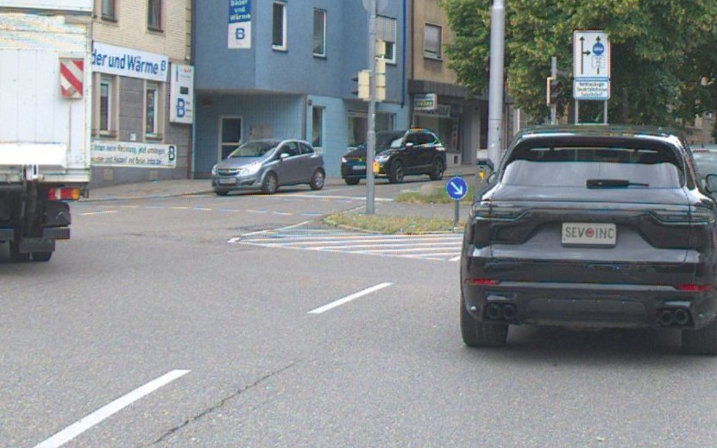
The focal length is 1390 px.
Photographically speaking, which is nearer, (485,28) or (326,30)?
(485,28)

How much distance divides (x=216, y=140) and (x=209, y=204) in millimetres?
14560

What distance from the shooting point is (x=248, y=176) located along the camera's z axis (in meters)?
38.0

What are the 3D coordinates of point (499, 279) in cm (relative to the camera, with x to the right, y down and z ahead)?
(96, 36, 951)

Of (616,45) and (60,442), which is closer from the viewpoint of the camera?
(60,442)

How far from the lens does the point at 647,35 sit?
33765 mm

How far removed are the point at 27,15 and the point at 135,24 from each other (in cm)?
2821

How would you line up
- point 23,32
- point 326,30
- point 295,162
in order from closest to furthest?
point 23,32 → point 295,162 → point 326,30

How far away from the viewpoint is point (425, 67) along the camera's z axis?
5584cm

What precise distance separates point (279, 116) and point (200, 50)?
386 cm

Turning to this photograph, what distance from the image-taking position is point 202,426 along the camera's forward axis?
25.2 ft

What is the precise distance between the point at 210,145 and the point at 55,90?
34.3m

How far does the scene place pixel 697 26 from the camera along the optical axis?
1337 inches

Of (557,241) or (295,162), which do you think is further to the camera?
(295,162)

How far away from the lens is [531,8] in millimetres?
34406

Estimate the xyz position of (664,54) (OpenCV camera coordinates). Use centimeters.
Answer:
(762, -401, 3408)

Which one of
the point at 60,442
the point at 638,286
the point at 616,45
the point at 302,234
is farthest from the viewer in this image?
the point at 616,45

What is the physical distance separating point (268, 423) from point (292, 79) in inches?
1602

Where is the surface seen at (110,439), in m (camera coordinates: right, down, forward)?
(-1.24, 1.03, 7.33)

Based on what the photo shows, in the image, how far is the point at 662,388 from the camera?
28.8 feet

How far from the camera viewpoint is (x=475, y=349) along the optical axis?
32.6ft

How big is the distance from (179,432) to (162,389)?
1.37 m

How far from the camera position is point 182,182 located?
45794 mm
